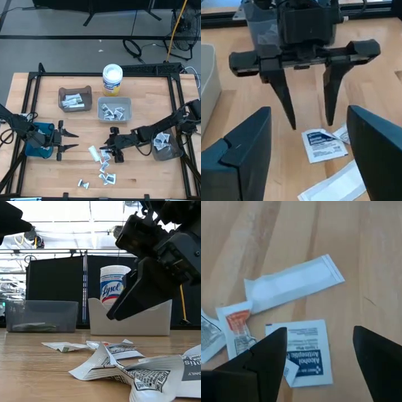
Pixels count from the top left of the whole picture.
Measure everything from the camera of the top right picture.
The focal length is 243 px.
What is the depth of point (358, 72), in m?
0.443
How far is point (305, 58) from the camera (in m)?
0.288
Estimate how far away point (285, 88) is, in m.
0.286
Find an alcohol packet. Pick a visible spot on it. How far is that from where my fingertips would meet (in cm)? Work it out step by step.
Where the fingertips would meet: at (307, 114), depth: about 11.0 cm
Alcohol packet: at (324, 144), depth: about 31.1 cm
Ahead = object depth - fingertip depth = 31.1 - 11.0 = 20.1 cm
Right of the fingertips: about 4.1 cm
Down from the fingertips: about 7.4 cm
Total distance = sqrt(ahead^2 + right^2 + down^2) = sqrt(20.1^2 + 4.1^2 + 7.4^2) = 21.8 cm
